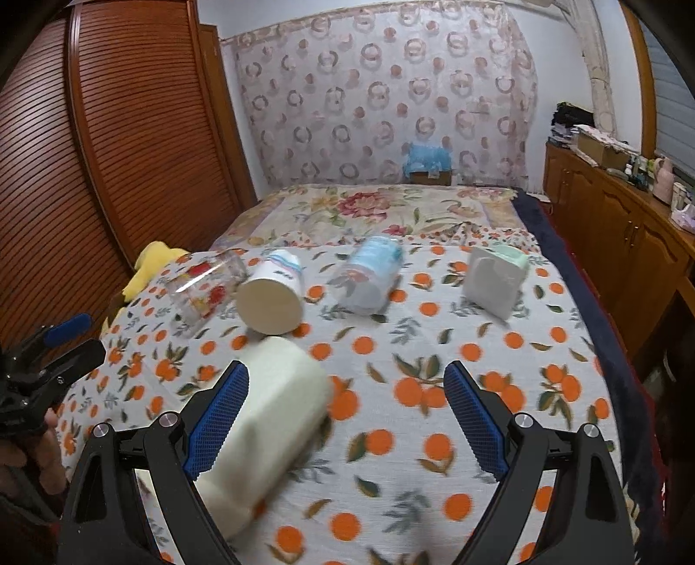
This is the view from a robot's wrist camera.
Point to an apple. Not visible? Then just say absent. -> absent
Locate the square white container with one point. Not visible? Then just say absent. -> x=495, y=278
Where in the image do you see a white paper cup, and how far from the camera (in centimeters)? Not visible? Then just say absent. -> x=272, y=295, 25cm
